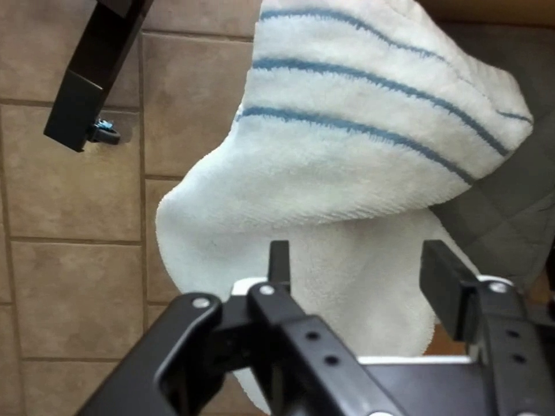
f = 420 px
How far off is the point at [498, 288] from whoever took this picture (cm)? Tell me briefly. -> Somewhere near 12.3 centimeters.
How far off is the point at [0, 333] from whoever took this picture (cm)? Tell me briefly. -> Somewhere near 104.0 centimeters.
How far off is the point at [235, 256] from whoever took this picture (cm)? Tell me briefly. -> Somewhere near 22.4 centimeters.
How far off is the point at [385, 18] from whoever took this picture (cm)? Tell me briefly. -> Somewhere near 20.0 centimeters.
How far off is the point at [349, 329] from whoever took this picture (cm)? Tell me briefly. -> Somewhere near 24.2 centimeters.
